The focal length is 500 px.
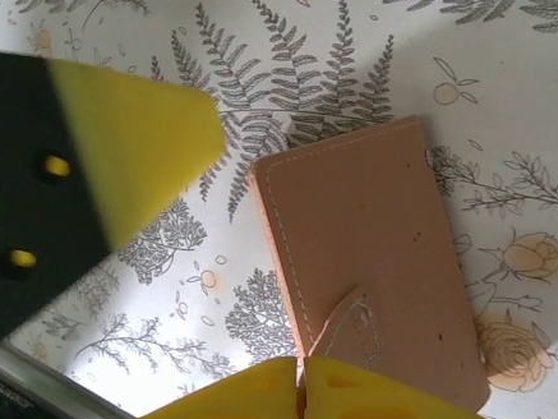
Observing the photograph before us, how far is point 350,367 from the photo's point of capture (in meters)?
0.085

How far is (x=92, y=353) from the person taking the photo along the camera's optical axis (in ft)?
1.032

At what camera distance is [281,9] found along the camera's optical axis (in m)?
0.209

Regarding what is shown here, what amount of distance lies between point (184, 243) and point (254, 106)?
82 mm

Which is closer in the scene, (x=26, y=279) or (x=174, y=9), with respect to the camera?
(x=26, y=279)

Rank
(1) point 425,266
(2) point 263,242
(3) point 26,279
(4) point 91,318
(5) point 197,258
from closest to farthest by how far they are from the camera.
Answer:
(3) point 26,279
(1) point 425,266
(2) point 263,242
(5) point 197,258
(4) point 91,318

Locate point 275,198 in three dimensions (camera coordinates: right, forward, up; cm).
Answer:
(-0.1, 11.7, 0.3)

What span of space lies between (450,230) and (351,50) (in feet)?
0.262

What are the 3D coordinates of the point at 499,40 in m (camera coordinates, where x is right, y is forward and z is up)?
(0.076, 0.166, 0.058)

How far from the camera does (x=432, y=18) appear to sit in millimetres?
177

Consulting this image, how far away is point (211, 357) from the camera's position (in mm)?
262

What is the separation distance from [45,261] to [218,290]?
0.167 meters

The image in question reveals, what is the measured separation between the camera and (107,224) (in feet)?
0.299

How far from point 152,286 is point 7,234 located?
196 mm

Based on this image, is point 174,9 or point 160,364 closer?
point 174,9

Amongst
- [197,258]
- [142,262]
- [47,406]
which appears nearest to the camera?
[197,258]

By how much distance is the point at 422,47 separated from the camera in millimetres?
181

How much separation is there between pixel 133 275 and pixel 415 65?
7.45 inches

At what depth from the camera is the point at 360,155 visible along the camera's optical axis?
0.472 ft

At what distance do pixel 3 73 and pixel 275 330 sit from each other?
17.9 centimetres

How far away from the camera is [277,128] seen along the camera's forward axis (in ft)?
0.718

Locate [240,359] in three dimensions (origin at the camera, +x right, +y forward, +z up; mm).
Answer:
(-19, 252, -74)

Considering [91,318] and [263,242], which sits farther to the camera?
[91,318]
